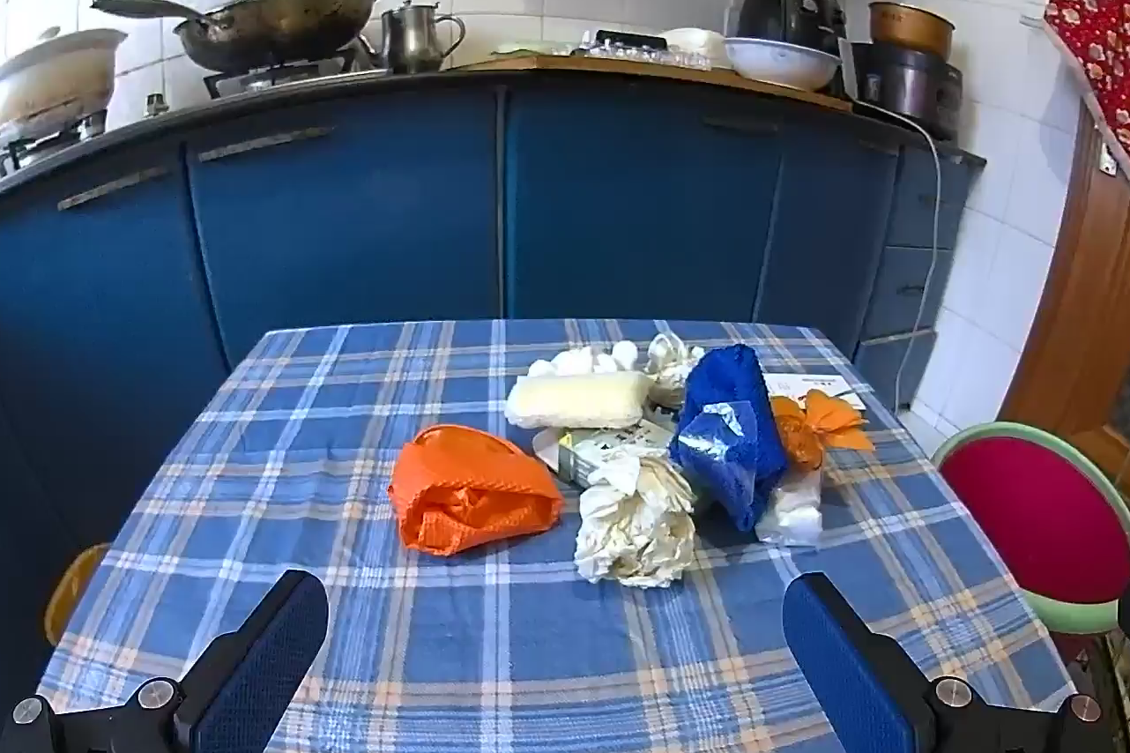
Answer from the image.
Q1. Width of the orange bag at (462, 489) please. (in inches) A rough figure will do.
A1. 3 in

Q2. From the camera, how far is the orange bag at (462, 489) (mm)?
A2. 264 mm

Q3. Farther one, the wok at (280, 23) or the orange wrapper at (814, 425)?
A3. the wok

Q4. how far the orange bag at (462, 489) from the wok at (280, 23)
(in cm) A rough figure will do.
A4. 70 cm

